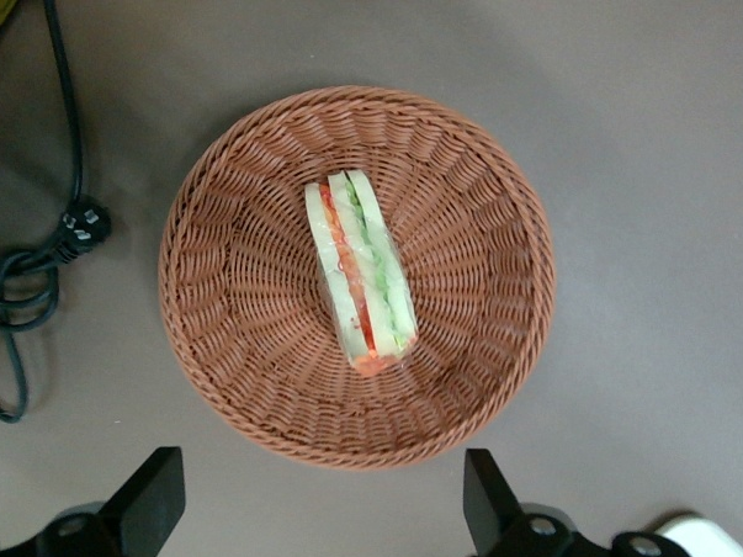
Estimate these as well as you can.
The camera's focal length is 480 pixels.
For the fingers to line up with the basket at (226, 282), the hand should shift 10 cm left.
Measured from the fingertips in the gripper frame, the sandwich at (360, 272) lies 1 cm right, 5 cm up and 15 cm forward.
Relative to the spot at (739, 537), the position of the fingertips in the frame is higher.
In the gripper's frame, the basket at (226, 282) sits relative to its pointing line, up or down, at 3 cm up.
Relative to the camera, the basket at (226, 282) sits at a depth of 40 cm.
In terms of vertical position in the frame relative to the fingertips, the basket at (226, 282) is further up.
